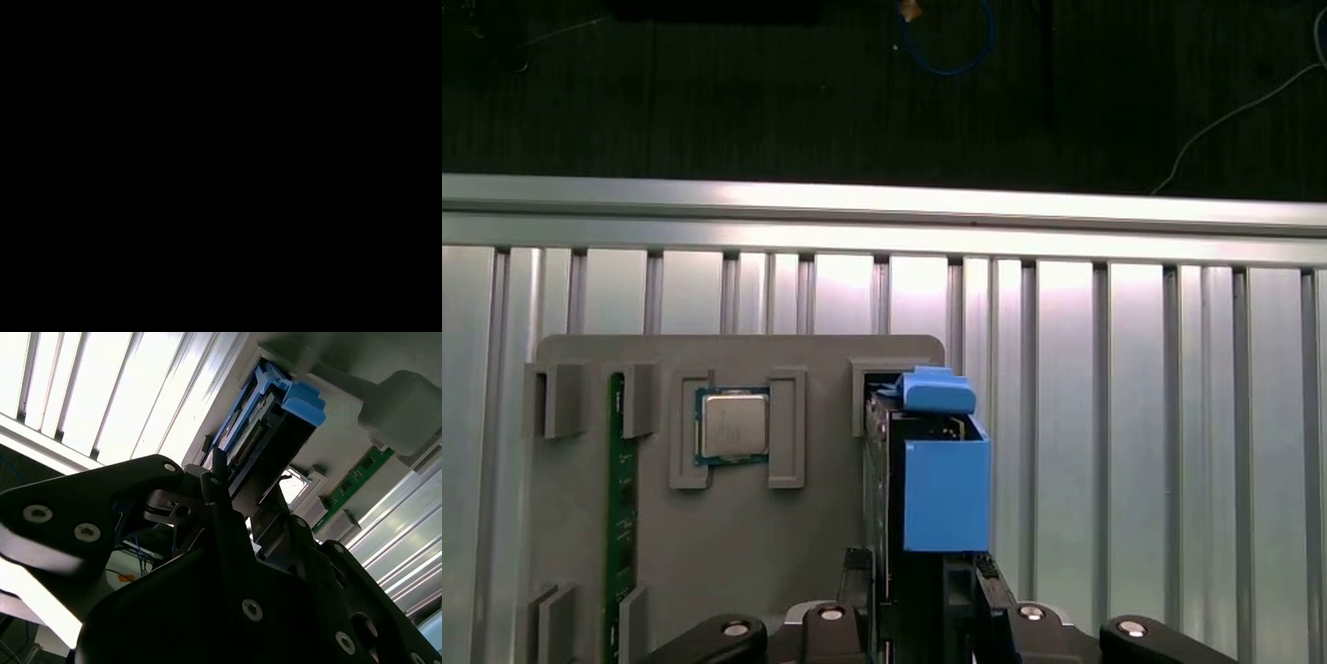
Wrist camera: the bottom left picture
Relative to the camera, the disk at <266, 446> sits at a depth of one hundred eighteen millimetres.
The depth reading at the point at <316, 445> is two hundred sixty-five millimetres.
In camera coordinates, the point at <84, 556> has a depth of sixty-three millimetres.
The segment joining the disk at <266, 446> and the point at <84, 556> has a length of eighty-three millimetres.
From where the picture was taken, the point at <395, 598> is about three hundred eighty-three millimetres away.
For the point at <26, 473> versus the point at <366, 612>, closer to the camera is the point at <366, 612>.
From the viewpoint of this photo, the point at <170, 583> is seventy millimetres away.
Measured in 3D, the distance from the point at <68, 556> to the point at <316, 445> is two hundred forty-eight millimetres.
